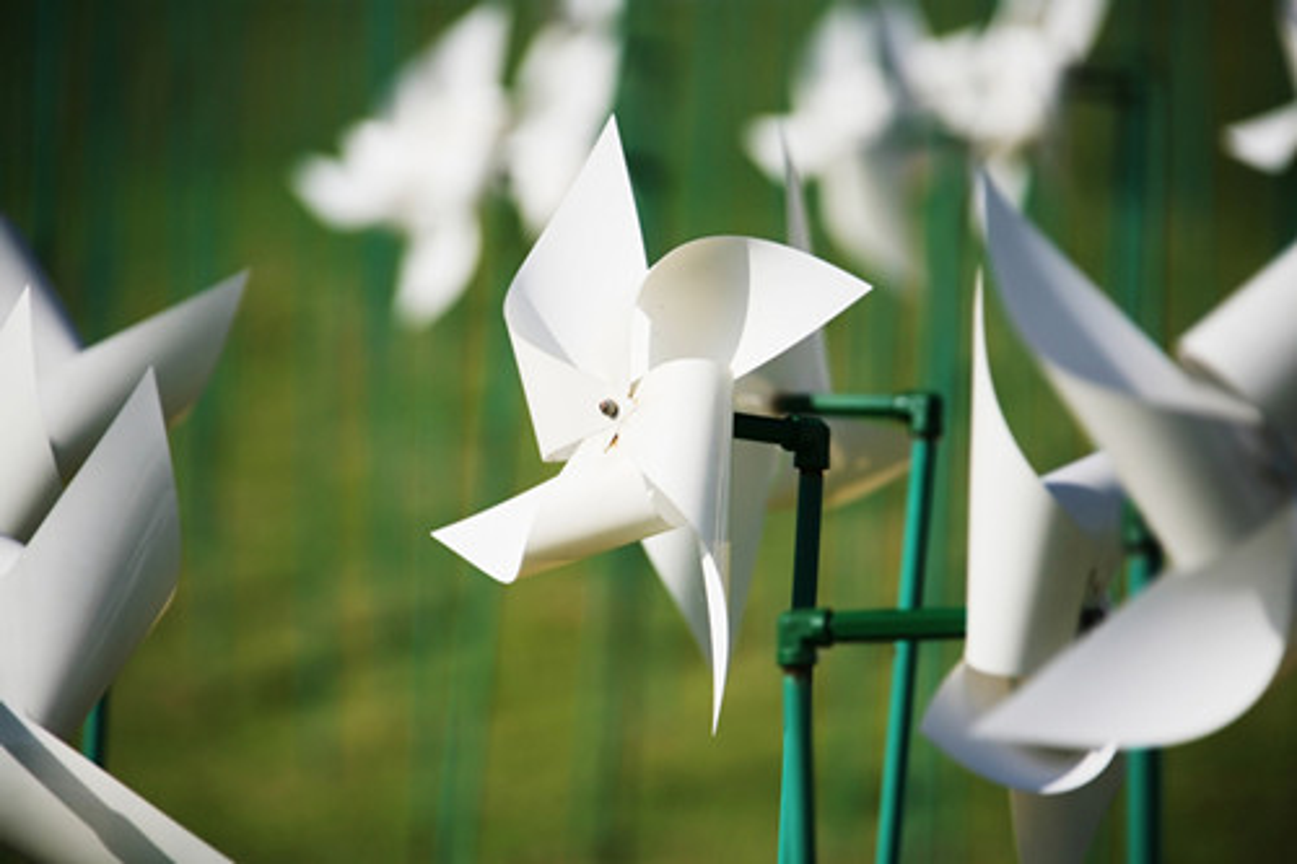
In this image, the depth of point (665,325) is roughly 100.5 centimetres.
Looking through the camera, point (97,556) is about 95.7 centimetres away.
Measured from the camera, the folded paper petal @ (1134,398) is 76.5 centimetres away.
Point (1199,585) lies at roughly 77.8 centimetres from the camera.
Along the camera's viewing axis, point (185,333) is 104.1 centimetres out.
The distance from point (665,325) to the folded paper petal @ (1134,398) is 28.3 centimetres.
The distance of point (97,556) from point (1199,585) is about 43.3 centimetres.
